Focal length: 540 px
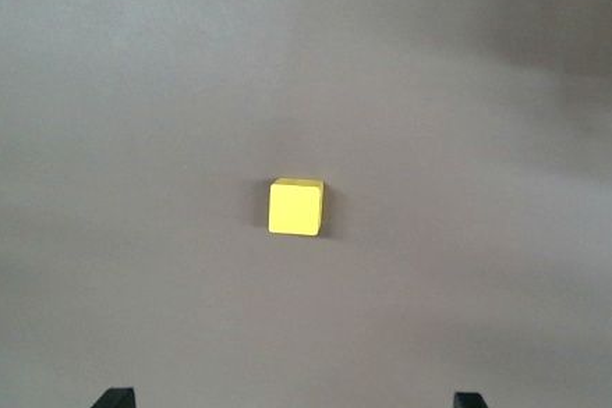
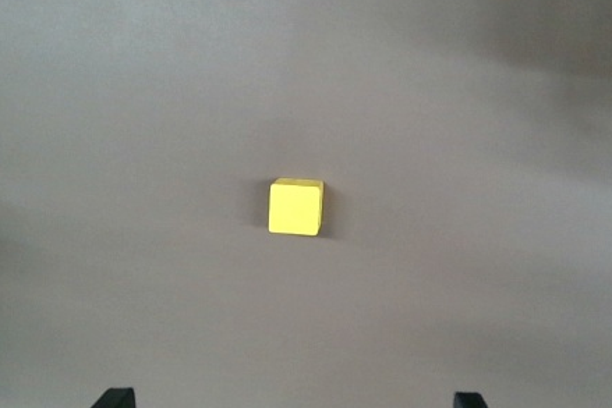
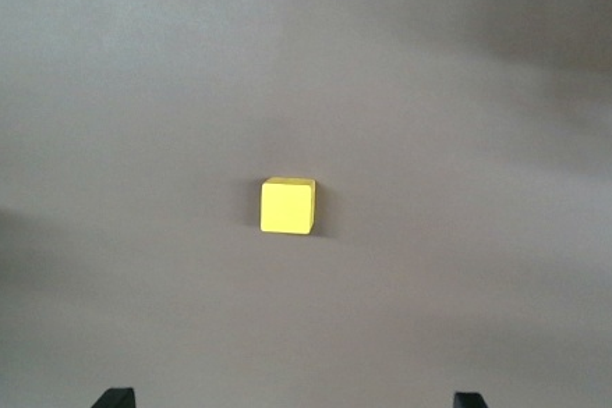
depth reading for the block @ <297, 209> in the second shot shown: 537 mm
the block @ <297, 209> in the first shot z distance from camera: 537 mm
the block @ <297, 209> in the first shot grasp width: 56 mm
